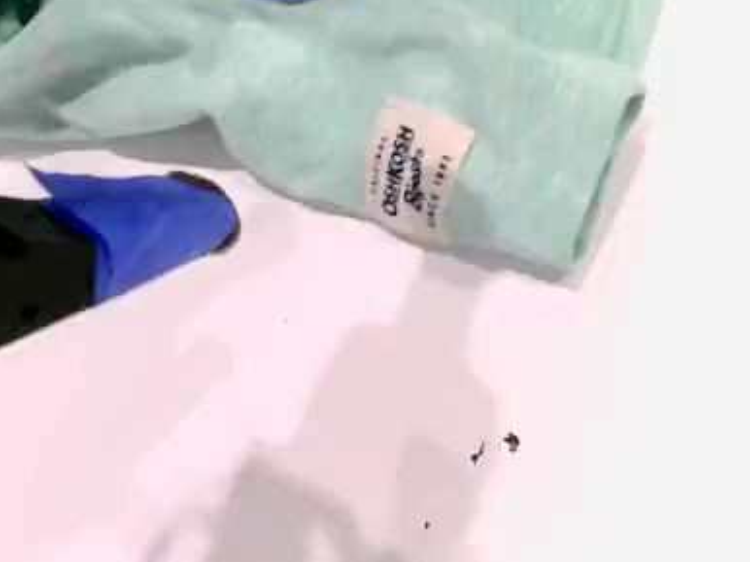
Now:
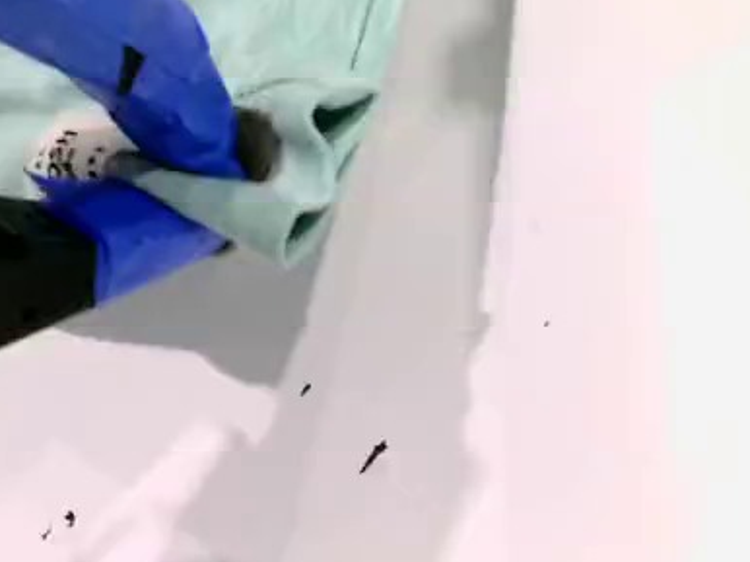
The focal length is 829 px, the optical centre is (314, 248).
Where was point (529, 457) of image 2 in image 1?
out of view
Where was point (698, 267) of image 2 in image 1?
out of view
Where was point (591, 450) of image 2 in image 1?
out of view
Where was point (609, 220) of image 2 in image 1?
out of view
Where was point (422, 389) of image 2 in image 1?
out of view
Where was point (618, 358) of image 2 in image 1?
out of view
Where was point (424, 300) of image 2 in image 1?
out of view
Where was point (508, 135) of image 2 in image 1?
out of view
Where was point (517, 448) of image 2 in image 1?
out of view
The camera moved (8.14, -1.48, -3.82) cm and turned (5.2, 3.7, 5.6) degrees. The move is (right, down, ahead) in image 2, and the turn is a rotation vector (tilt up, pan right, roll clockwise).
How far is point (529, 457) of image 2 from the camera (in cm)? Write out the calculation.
In image 1: out of view, so can't triangulate
Depth by eye ≈ 13.6 cm
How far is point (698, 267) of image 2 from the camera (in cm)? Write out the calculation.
In image 1: out of view, so can't triangulate
Depth by eye ≈ 12.7 cm
